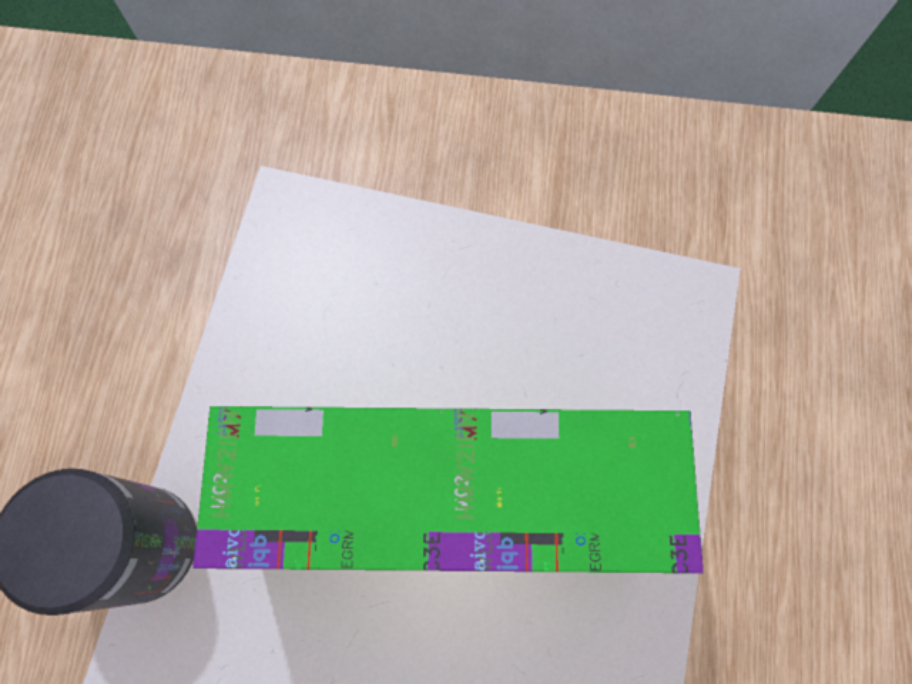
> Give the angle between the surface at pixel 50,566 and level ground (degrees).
0
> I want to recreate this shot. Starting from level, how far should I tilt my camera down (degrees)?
74
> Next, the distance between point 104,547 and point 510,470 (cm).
21.2
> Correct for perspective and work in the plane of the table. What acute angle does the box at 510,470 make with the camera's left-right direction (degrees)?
1
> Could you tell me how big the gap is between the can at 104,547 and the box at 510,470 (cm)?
4.1
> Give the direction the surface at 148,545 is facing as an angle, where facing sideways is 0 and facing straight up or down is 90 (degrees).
0
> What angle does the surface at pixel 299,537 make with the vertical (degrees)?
90
